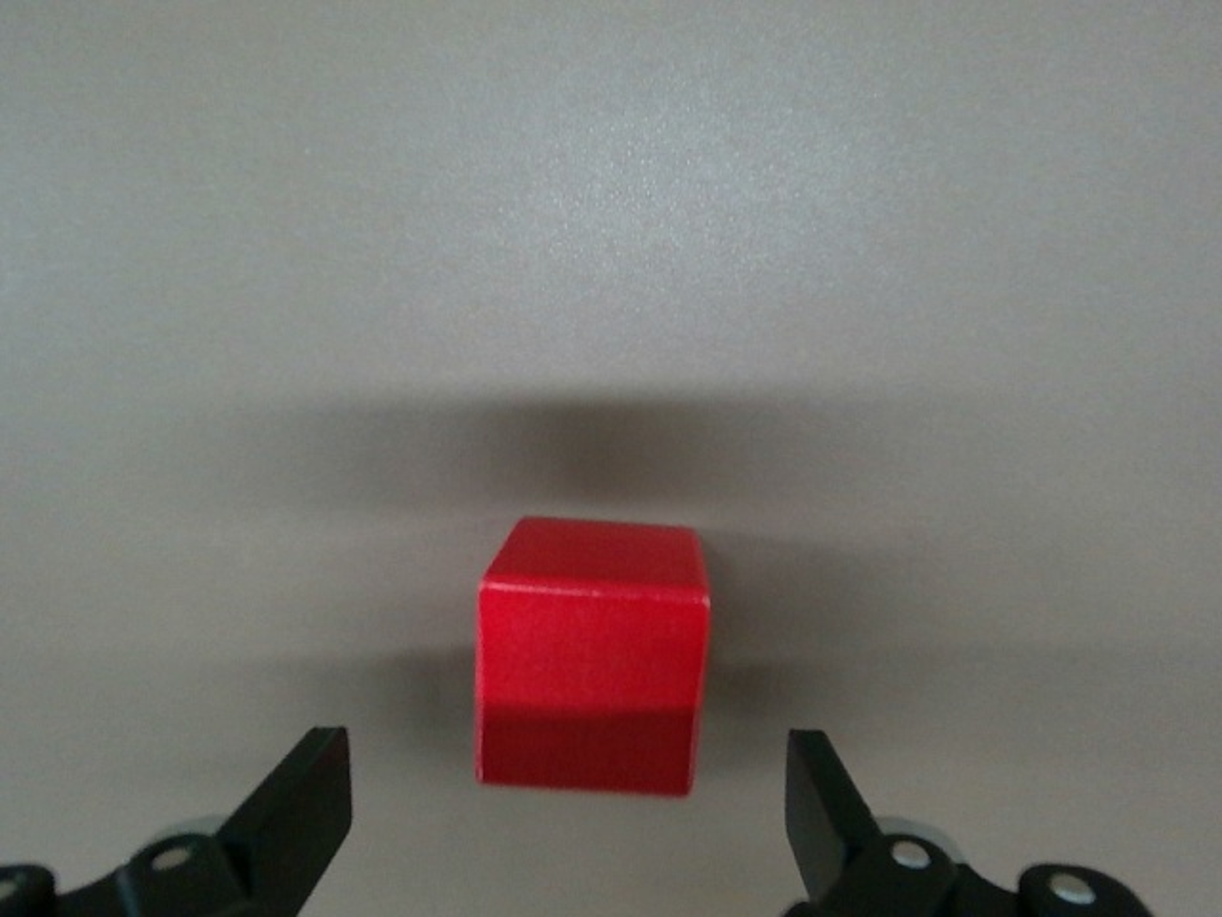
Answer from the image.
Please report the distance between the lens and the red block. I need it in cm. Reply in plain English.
From the viewpoint of this photo, the red block is 15.3 cm away.
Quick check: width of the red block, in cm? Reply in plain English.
For the red block, the width is 4.7 cm.
